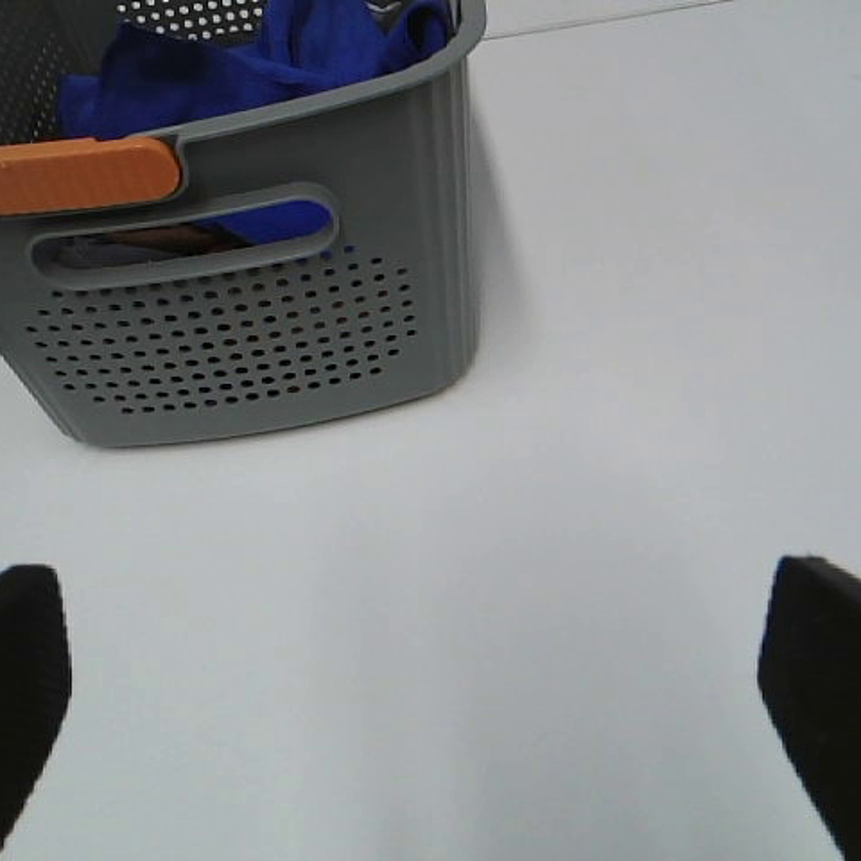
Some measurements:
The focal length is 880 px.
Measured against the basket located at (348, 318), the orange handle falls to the left in the image.
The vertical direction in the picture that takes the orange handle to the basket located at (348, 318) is down.
